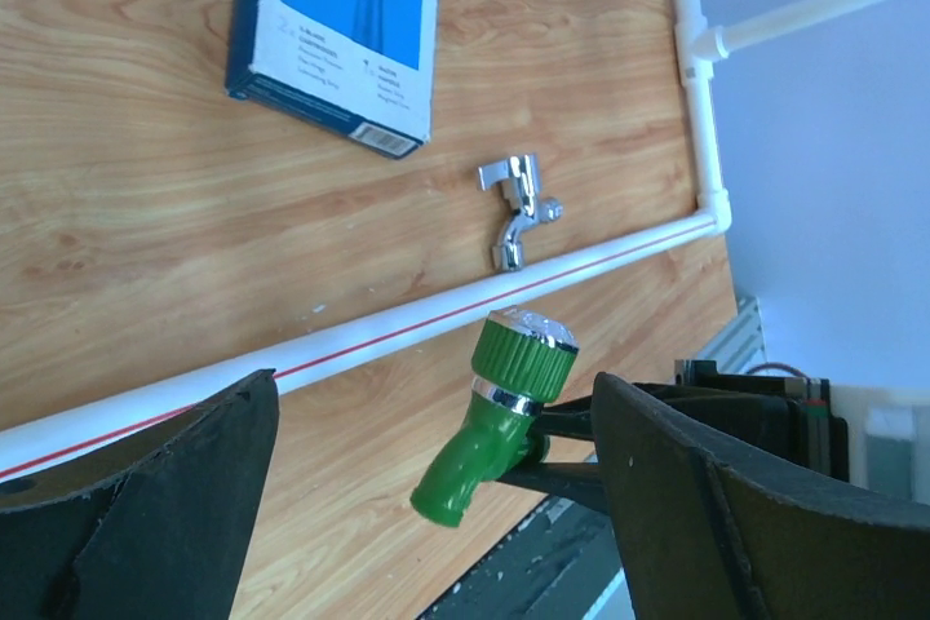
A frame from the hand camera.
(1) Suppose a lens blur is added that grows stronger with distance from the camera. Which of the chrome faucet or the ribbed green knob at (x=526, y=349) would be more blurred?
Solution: the chrome faucet
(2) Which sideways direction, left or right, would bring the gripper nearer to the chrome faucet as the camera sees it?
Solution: right
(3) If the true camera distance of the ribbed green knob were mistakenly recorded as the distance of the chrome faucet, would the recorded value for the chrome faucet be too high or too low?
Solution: too low
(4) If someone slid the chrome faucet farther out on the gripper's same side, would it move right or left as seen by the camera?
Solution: right
